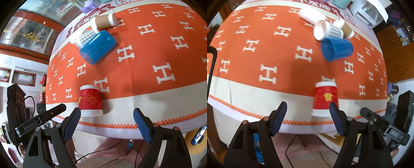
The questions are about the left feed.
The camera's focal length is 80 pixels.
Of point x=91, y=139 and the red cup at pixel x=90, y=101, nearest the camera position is the red cup at pixel x=90, y=101.
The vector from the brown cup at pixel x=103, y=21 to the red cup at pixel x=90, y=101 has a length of 10.9 inches.
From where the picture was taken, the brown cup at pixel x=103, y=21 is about 8.3 inches away.
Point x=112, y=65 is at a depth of 9.1 inches.
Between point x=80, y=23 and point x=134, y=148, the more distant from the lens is point x=80, y=23.
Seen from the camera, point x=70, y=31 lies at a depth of 17.9 inches.
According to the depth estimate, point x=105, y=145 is 14.1 inches from the camera.
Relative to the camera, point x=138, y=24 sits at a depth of 7.6 inches.
